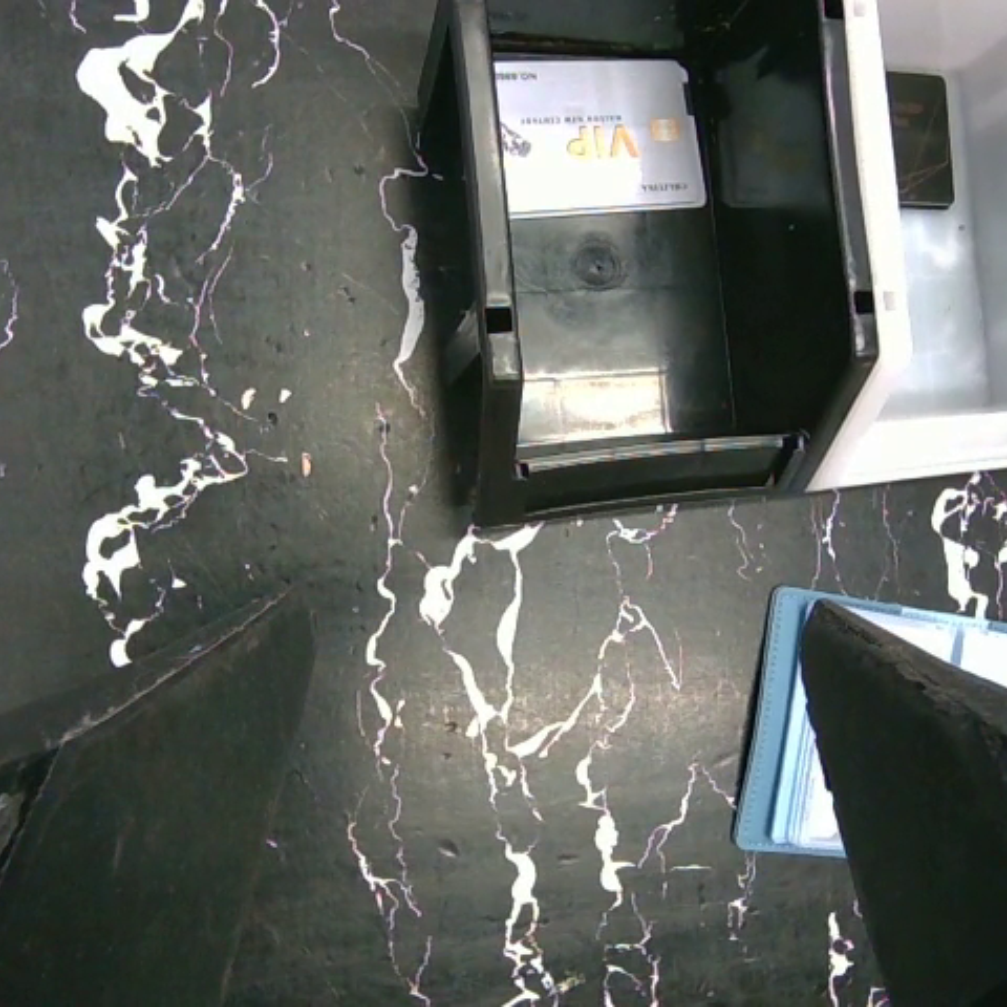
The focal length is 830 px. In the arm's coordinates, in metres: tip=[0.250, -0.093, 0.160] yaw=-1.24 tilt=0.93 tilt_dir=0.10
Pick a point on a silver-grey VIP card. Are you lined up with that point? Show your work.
Silver-grey VIP card: at (594, 131)
Spot straight below the gripper: (443, 572)
Gap right in the picture ≈ 0.053 m
Gap up in the picture ≈ 0.160 m
Picture right, in the arm's axes = (cos(yaw), sin(yaw)) = (cos(-1.24), sin(-1.24)) = (0.325, -0.946)
Picture up, in the arm's axes = (-sin(yaw), cos(yaw)) = (0.946, 0.325)
Move = gap right × picture right + gap up × picture up = 0.053 × (0.325, -0.946) + 0.160 × (0.946, 0.325) = (0.169, 0.002) m
Target = tip + move = (0.250, -0.093) + (0.169, 0.002) = (0.419, -0.091) m
Length of the move = √(0.169² + 0.002²) = 0.169 m
Lined up (within 0.02 m)? 0.169 ≥ 0.02, so no
